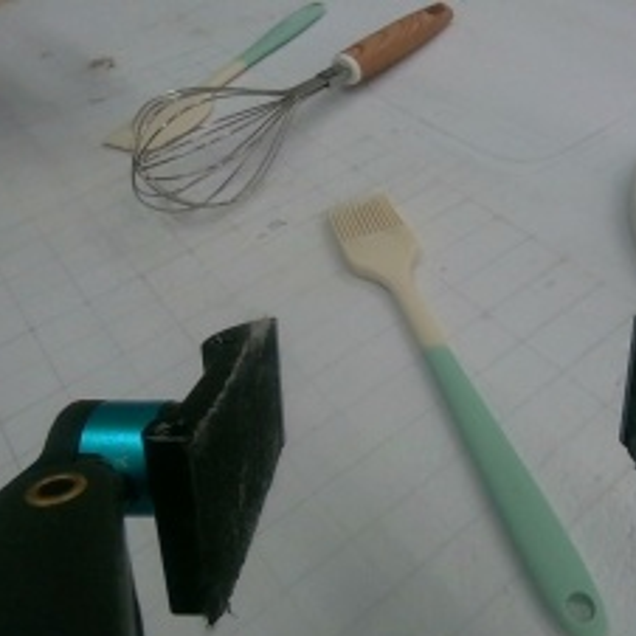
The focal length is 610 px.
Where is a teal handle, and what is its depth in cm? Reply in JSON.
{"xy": [547, 550], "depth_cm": 17.2}
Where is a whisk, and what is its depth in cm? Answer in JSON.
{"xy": [198, 170], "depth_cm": 32.1}
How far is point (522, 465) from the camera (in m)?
0.191
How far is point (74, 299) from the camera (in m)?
0.261
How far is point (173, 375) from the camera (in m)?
0.230
